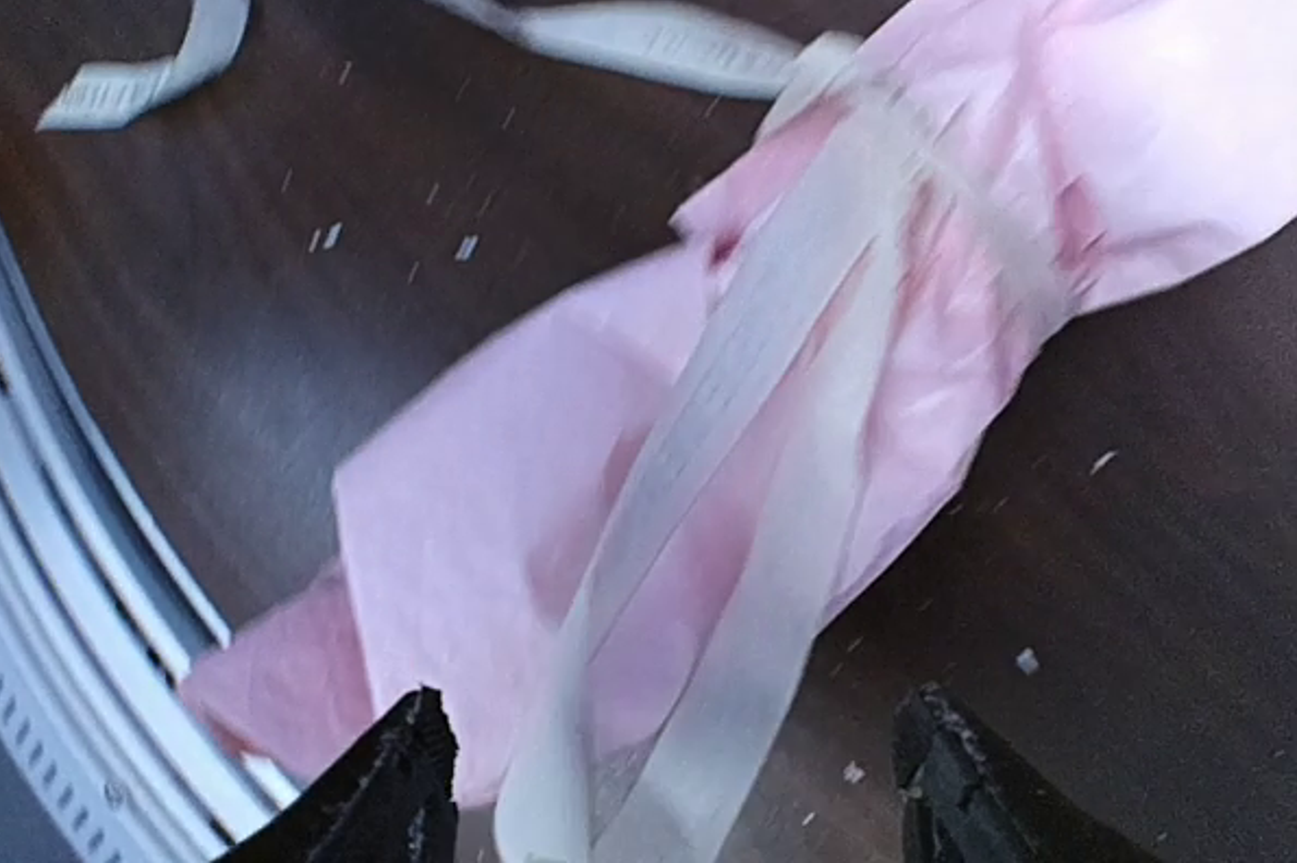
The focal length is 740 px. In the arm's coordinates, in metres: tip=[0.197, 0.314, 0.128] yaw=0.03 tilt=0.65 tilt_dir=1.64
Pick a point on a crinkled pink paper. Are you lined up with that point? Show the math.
Crinkled pink paper: pixel (1130, 66)
Where the gripper would land if lowered vertically: (685, 657)
Error right in the picture ≈ 0.116 m
Error up in the picture ≈ 0.131 m
Picture right, in the arm's axes = (cos(yaw), sin(yaw)) = (cos(0.03), sin(0.03)) = (1.000, 0.030)
Picture up, in the arm's axes = (-sin(yaw), cos(yaw)) = (-0.030, 1.000)
Move = error right × picture right + error up × picture up = 0.116 × (1.000, 0.030) + 0.131 × (-0.030, 1.000) = (0.112, 0.134) m
Target = tip + move = (0.197, 0.314) + (0.112, 0.134) = (0.309, 0.448) m
Length of the move = √(0.112² + 0.134²) = 0.175 m
Lined up (within 0.02 m)? 0.175 ≥ 0.02, so no
